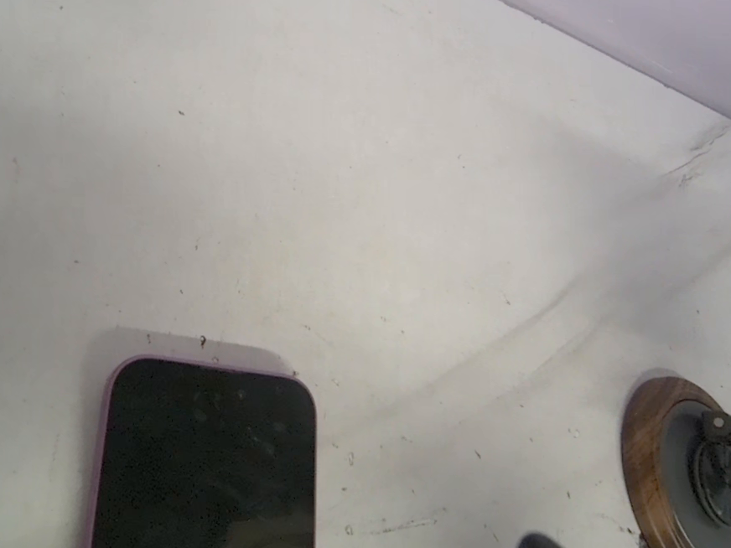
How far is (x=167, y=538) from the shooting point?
15.7cm

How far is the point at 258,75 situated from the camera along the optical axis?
0.233m

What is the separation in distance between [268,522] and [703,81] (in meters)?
0.472

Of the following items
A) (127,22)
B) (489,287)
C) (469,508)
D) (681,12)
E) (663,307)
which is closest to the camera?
(127,22)

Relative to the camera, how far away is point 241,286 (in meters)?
0.201

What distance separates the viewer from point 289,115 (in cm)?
23.7

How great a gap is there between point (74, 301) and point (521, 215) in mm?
222

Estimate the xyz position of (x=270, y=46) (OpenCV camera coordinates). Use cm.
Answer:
(-4.3, -9.4, 24.1)

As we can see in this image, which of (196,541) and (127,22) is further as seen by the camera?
(127,22)

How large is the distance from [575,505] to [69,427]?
213 millimetres

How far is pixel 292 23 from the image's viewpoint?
0.829ft

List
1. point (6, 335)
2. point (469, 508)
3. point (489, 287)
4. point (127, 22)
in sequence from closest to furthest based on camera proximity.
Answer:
point (6, 335) → point (127, 22) → point (469, 508) → point (489, 287)

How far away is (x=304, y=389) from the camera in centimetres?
19.4

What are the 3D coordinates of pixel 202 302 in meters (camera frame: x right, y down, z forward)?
(-0.058, 0.009, 0.191)

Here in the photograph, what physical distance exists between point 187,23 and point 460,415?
0.613 feet

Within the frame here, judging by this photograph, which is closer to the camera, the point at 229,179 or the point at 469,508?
the point at 229,179

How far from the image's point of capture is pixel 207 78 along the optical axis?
0.710 feet

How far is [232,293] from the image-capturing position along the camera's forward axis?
0.199 metres

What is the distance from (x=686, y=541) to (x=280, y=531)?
7.86 inches

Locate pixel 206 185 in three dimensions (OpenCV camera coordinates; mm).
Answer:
(-60, -31, 204)

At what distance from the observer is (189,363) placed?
0.565 feet

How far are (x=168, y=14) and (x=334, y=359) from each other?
14.5cm

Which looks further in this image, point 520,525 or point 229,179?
point 520,525
